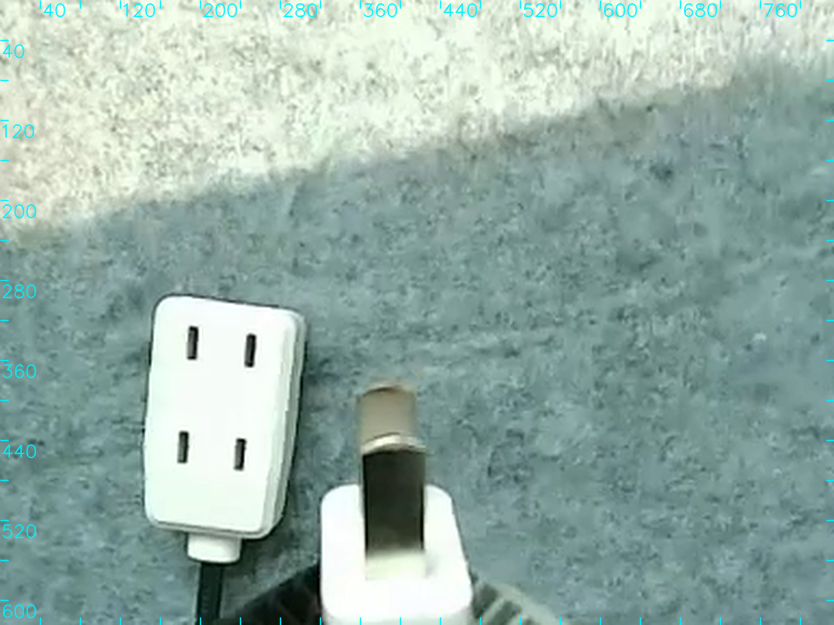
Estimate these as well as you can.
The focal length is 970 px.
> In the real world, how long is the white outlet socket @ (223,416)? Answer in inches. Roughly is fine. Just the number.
2
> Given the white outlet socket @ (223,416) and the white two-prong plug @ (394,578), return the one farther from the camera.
white outlet socket
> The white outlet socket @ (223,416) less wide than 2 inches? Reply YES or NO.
YES.
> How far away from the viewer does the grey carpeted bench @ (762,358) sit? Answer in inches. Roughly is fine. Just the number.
9
